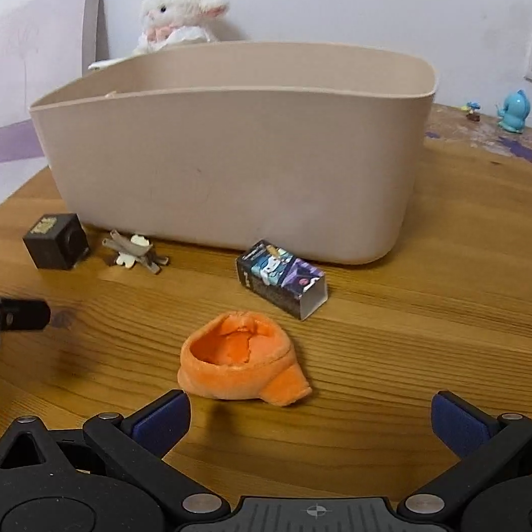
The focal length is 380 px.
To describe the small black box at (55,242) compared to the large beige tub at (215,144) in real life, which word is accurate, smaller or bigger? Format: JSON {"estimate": "smaller"}
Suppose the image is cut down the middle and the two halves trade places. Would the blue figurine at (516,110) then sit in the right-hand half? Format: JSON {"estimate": "no"}
